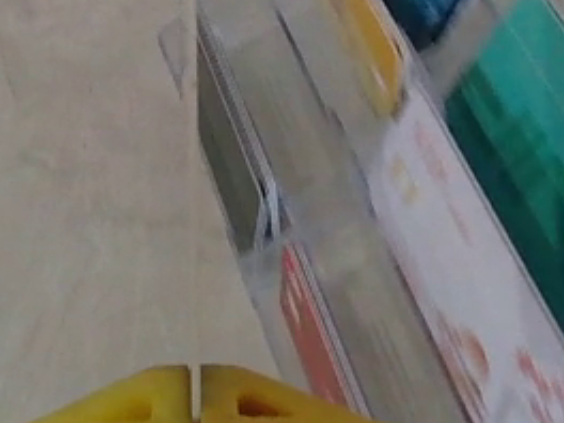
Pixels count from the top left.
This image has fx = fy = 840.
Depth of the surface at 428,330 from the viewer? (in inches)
9.2 inches

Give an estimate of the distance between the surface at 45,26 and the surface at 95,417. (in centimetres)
32.8 centimetres

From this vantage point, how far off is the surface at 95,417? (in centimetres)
8.0 centimetres

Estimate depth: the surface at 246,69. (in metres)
0.324 metres

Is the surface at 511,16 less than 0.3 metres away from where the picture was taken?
yes

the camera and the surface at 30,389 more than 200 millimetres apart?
yes

